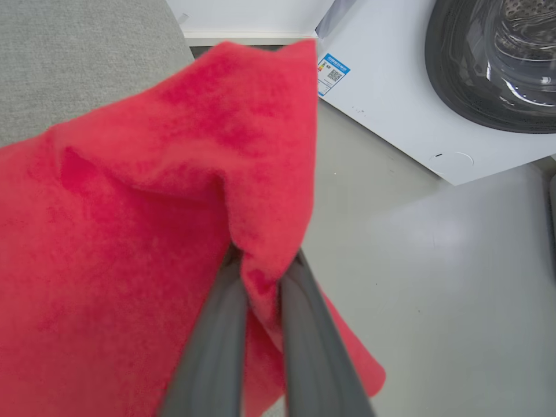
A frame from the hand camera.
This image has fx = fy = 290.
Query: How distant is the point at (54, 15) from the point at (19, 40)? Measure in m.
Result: approx 0.03 m
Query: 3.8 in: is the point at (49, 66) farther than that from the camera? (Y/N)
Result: Y
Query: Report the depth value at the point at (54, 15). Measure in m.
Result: It's roughly 0.17 m from the lens.
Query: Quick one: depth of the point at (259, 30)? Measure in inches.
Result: It's 24 in away.
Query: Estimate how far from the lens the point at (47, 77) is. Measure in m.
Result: The depth is 0.16 m.
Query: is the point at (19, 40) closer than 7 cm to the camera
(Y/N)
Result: N
